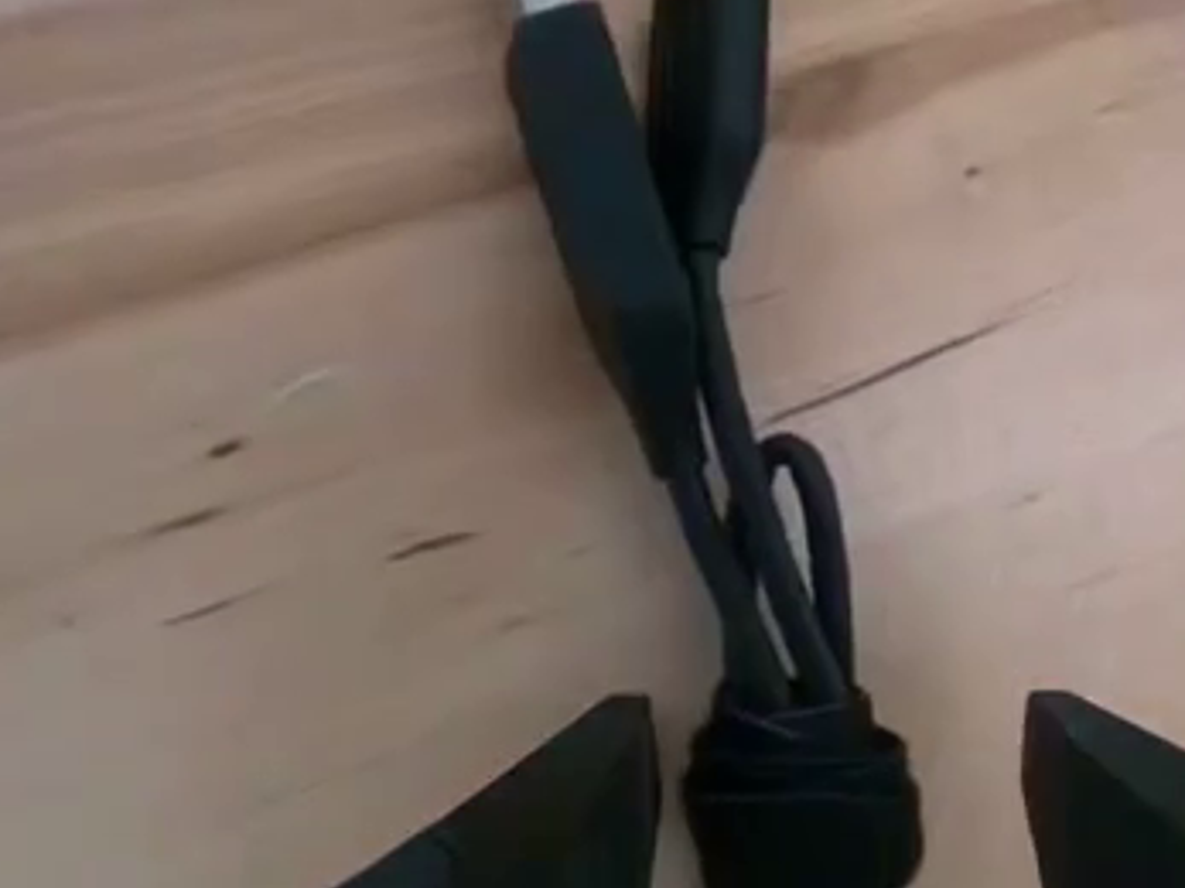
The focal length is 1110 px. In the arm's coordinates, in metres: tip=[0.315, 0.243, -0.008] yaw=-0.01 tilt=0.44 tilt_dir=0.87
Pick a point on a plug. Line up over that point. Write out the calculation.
Plug: at (575, 114)
Going straight down, the gripper lands at: (849, 749)
Gap right in the image ≈ -0.029 m
Gap up in the image ≈ 0.055 m
Image right, in the arm's axes = (cos(yaw), sin(yaw)) = (cos(-0.01), sin(-0.01)) = (1.000, -0.010)
Image up, in the arm's axes = (-sin(yaw), cos(yaw)) = (0.010, 1.000)
Move = gap right × image right + gap up × image up = -0.029 × (1.000, -0.010) + 0.055 × (0.010, 1.000) = (-0.028, 0.055) m
New position = tip + move = (0.315, 0.243) + (-0.028, 0.055) = (0.287, 0.298) m
Distance to move = √((-0.028)² + 0.055²) = 0.062 m
Lined up before the move (within 0.02 m)? 0.062 ≥ 0.02, so no
